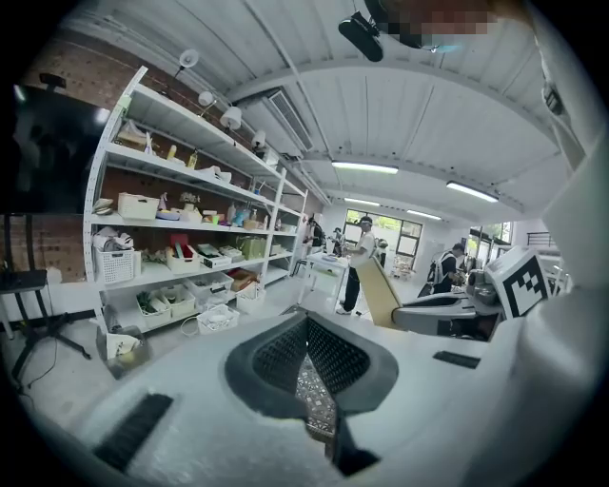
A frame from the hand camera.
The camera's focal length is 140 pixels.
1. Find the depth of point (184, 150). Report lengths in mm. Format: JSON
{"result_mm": 1180}
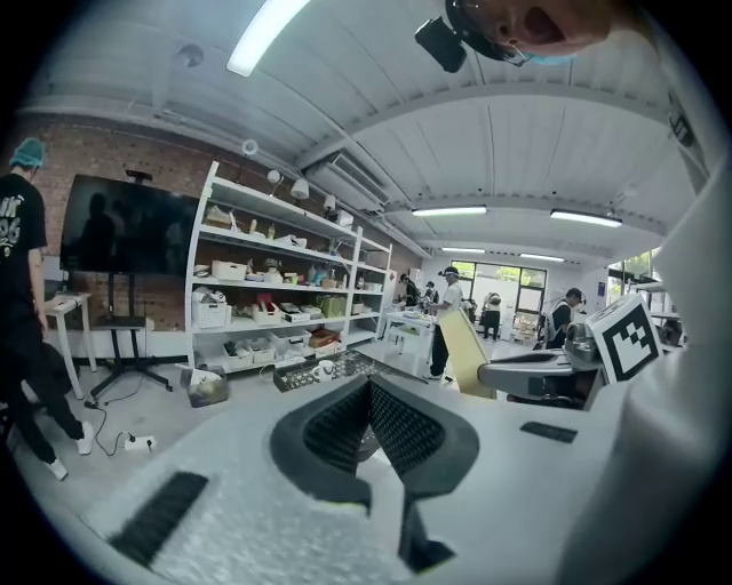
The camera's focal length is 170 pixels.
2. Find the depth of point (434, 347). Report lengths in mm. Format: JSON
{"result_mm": 2228}
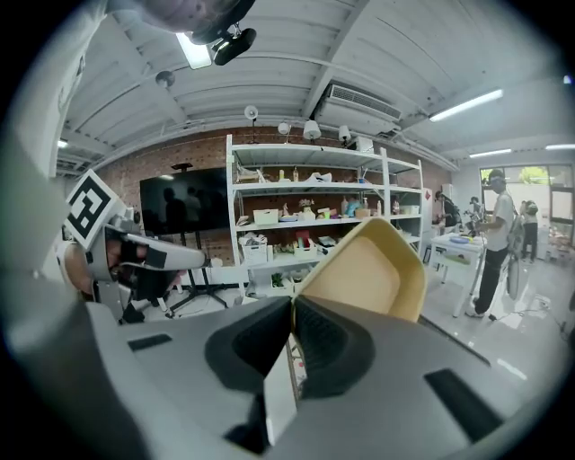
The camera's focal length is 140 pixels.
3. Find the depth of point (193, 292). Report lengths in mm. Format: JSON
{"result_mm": 1555}
